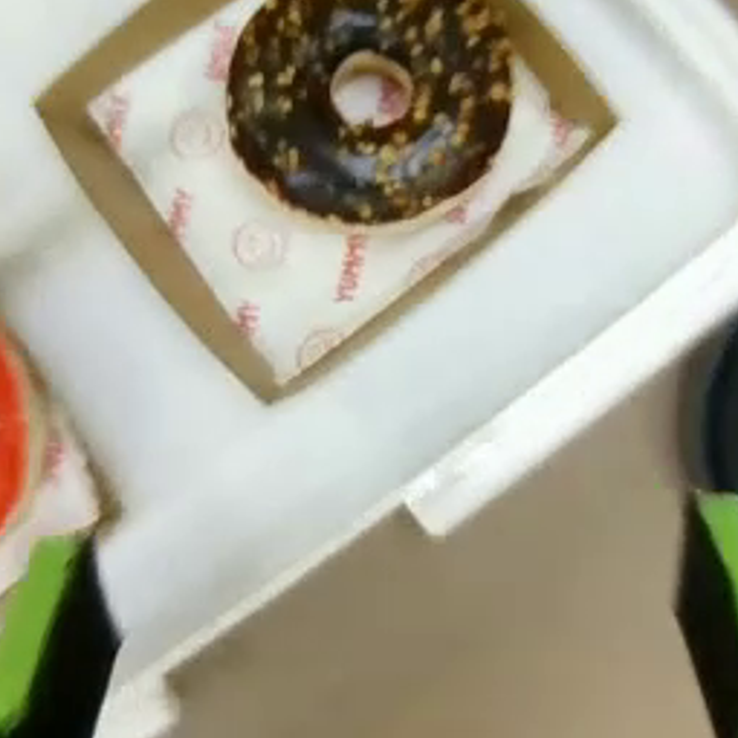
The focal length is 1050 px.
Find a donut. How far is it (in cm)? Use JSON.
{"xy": [400, 21], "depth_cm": 33.0}
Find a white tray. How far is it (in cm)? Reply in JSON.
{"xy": [696, 198], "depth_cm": 33.2}
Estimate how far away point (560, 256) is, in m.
0.338
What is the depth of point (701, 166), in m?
0.333
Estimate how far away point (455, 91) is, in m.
0.322
